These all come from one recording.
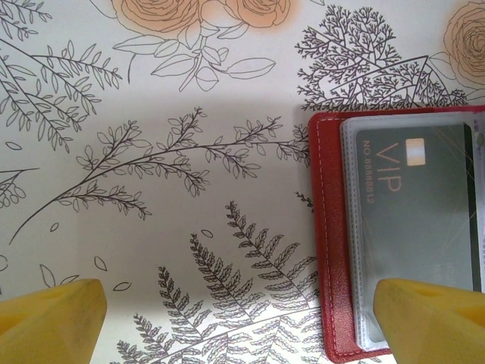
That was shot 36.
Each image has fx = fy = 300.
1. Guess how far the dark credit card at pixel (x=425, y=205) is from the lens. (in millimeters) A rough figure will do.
Approximately 122 millimeters
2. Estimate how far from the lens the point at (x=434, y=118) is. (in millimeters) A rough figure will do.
Approximately 123 millimeters
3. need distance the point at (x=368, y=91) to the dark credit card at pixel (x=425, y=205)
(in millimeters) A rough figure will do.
Approximately 54 millimeters
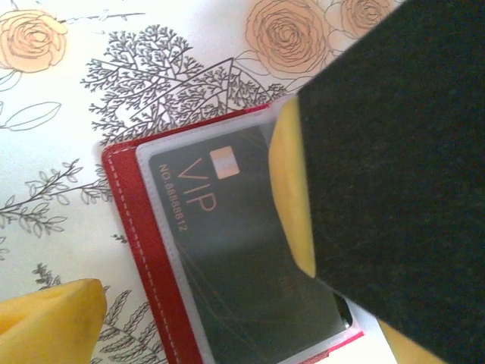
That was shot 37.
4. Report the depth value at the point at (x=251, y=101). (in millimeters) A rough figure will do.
Approximately 126 millimeters
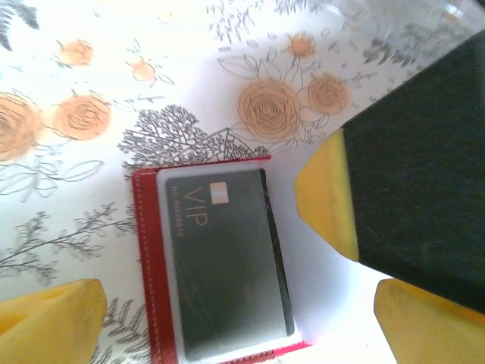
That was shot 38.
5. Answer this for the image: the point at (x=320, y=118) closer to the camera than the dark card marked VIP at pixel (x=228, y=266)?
No
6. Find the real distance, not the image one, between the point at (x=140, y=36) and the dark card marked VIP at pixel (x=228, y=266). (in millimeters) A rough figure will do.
Approximately 145 millimeters
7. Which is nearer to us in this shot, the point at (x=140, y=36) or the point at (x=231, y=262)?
The point at (x=231, y=262)
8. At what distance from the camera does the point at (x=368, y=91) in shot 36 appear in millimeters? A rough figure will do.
Approximately 129 millimeters
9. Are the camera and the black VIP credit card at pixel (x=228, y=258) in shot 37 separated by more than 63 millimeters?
Yes
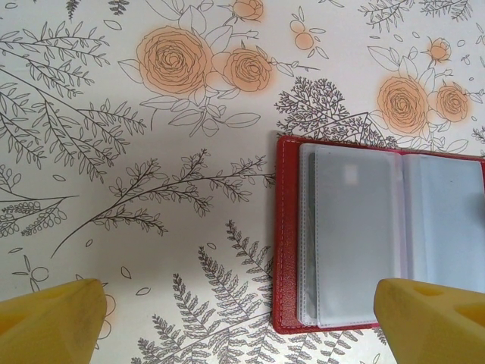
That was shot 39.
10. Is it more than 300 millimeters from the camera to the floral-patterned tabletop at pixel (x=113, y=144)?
No
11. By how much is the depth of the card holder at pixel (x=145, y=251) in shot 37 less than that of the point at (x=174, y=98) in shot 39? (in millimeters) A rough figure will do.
51 millimeters
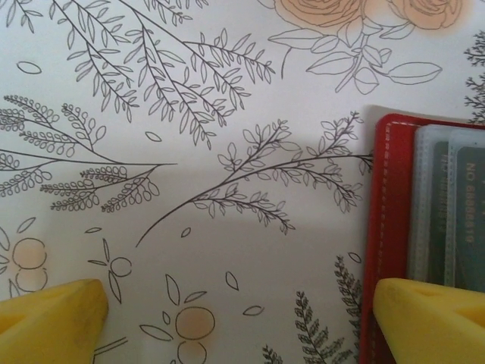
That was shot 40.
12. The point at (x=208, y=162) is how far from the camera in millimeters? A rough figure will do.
Approximately 100 millimeters
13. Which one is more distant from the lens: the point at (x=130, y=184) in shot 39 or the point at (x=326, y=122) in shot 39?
The point at (x=326, y=122) in shot 39
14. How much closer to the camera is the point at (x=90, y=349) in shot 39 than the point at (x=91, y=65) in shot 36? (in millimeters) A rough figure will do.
27 millimeters
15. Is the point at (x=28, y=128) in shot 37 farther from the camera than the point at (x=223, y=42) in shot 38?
No
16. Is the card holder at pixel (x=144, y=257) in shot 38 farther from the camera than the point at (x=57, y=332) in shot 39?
Yes
